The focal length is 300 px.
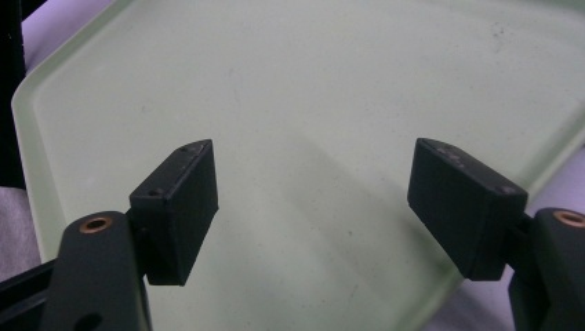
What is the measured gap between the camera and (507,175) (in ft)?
0.36

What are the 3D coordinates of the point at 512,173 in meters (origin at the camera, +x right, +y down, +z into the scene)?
(0.080, 0.003, 0.108)

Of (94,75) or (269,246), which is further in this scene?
(94,75)

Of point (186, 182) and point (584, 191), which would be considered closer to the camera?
point (186, 182)

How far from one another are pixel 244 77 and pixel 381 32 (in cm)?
8.5

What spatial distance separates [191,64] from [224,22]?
4.3 cm

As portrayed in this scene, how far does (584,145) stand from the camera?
104mm

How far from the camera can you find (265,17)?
0.703ft

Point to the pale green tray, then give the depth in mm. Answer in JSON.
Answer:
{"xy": [311, 83], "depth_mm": 167}

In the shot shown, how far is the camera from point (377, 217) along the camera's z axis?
0.12 metres

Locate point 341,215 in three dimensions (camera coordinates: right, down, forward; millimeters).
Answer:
(21, 21, 125)

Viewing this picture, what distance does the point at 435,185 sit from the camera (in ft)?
0.28

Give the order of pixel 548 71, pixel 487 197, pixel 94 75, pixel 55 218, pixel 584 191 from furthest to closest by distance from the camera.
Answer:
pixel 94 75
pixel 55 218
pixel 548 71
pixel 584 191
pixel 487 197

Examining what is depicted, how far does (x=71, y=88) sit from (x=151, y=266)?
276 millimetres

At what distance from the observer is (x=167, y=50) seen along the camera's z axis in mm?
243

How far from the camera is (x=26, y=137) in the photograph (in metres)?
0.24

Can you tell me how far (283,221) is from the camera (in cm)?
13.4

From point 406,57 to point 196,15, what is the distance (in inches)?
7.32
